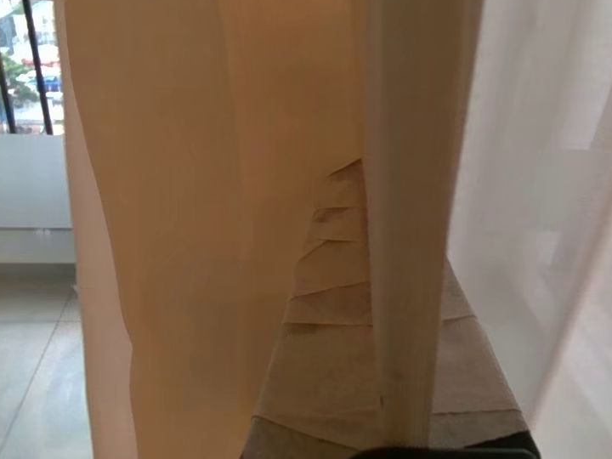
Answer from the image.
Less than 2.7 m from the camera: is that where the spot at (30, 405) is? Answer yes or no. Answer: Yes.
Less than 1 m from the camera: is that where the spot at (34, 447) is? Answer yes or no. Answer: No.
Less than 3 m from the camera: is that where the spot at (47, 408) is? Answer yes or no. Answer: Yes.
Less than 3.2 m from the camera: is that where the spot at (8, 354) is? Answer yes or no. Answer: Yes.
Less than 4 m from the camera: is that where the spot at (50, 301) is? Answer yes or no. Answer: Yes.
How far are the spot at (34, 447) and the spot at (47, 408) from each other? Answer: About 0.12 m.
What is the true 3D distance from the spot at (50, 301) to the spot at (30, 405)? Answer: approx 0.44 m
